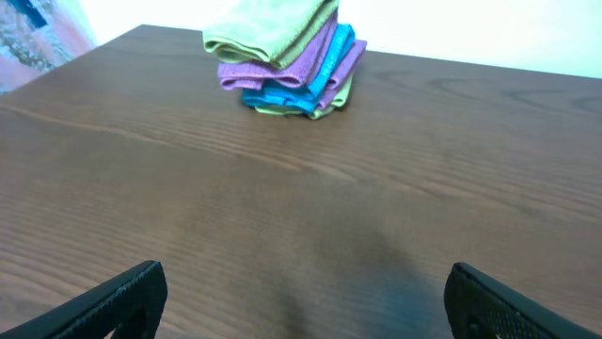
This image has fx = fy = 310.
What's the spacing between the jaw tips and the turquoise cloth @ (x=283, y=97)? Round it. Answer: about 30 cm
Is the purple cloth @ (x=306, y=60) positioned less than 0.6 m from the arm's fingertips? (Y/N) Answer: Y
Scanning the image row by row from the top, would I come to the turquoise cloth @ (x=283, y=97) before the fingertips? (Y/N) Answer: Y
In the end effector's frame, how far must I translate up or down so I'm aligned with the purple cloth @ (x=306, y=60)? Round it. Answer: up 3 cm
